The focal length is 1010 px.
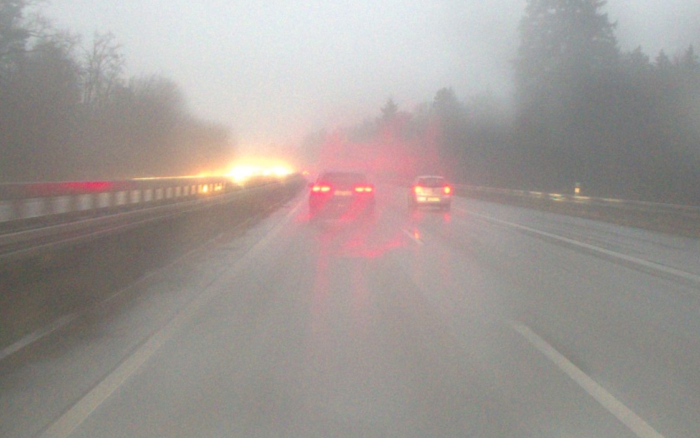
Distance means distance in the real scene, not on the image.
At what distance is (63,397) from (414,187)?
35.1 metres

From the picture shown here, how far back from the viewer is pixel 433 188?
4140 cm

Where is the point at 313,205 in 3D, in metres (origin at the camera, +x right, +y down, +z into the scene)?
(-0.98, -0.36, 26.91)

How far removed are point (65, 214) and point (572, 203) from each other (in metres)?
30.7

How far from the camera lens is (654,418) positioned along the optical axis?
6.39 m

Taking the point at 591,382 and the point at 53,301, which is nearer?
the point at 591,382

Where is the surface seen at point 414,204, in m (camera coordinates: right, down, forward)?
(2.68, -0.57, 41.48)

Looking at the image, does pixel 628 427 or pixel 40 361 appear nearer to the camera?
pixel 628 427

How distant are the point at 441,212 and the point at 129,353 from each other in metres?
33.6

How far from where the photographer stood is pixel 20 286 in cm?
1092

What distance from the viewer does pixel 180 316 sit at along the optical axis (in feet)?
35.2

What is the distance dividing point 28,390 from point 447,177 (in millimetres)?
34863

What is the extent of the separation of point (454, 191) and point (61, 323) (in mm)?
32757

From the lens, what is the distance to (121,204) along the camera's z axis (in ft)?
59.0

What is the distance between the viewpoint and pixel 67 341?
9430 millimetres

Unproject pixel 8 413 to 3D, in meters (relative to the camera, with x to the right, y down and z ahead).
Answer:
(-2.23, 1.21, 6.67)

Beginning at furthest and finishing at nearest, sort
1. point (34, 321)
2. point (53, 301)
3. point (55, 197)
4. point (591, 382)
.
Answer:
point (55, 197) > point (53, 301) > point (34, 321) > point (591, 382)

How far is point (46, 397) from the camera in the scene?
687 centimetres

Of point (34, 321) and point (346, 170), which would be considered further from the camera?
point (346, 170)

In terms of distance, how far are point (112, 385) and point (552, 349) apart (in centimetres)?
378

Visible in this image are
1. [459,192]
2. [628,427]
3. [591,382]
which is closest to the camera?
[628,427]

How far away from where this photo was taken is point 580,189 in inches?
1649

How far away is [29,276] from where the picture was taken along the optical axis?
36.3ft
